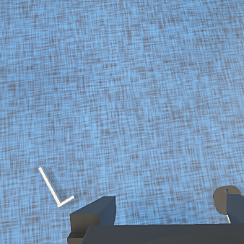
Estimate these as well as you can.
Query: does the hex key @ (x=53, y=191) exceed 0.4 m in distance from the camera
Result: No.
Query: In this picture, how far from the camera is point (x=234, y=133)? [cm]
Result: It's about 23.2 cm away.
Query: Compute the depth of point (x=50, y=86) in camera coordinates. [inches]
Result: I'd say 10.4 in.
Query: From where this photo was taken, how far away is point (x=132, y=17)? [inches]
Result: It's about 10.9 in away.
